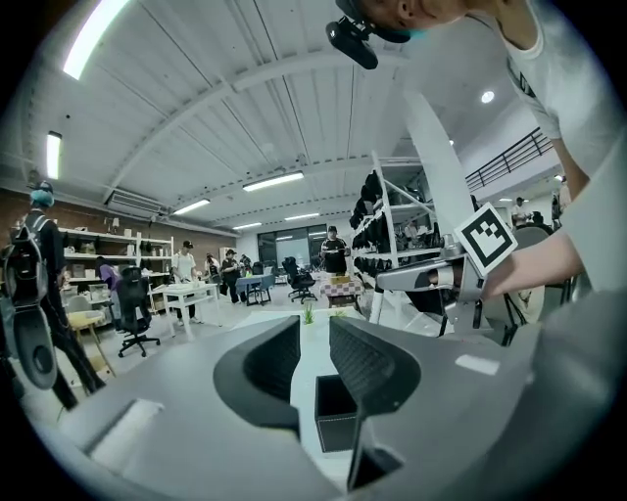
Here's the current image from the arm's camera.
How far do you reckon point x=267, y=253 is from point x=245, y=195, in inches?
About 74.9 in.

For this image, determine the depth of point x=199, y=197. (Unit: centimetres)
The depth is 295.1 cm.

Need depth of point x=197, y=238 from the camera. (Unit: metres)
Its depth is about 3.884 m.

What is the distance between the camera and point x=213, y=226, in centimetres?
It's roughly 429.7 cm from the lens.

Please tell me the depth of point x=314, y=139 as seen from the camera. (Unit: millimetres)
The depth is 2018 mm.

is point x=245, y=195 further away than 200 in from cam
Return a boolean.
False

